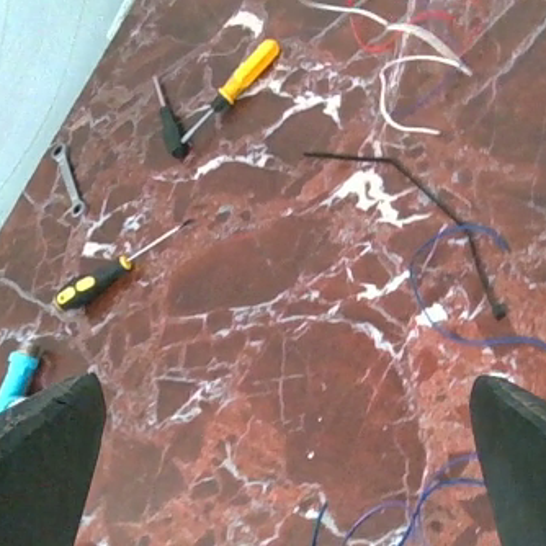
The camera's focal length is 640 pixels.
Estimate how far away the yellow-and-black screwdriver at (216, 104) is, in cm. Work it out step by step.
Physical span ≈ 13.1 cm
Edges: (182, 140), (276, 43)
Span in pixels = √((276 - 182)² + (140 - 43)²) = 135 px
Depth = focal length · physical span / span in pixels = 640 · 13.1 / 135 = 62.1 cm
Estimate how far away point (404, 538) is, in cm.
37.4
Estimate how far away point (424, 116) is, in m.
0.497
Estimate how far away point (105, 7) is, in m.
0.858
